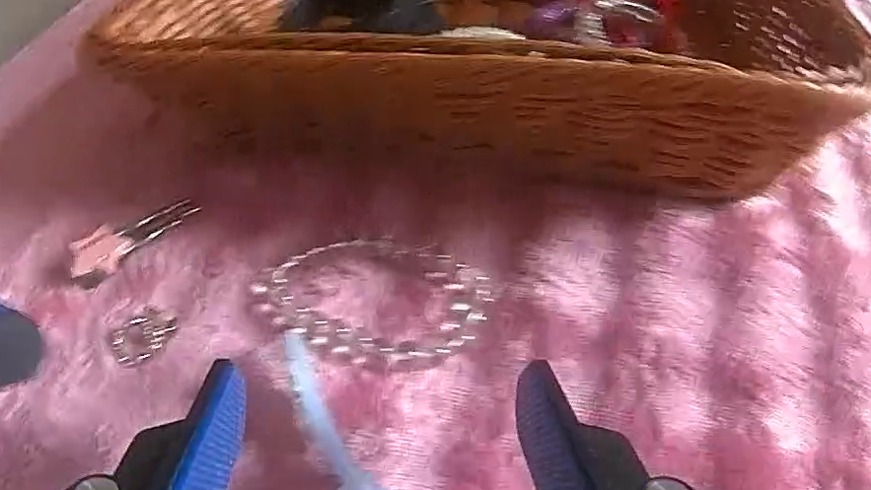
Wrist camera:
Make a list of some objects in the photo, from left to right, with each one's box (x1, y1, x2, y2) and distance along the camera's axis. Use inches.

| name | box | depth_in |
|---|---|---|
| pink star hair clip | [70, 200, 199, 289] | 7.7 |
| silver ring | [109, 308, 178, 367] | 7.1 |

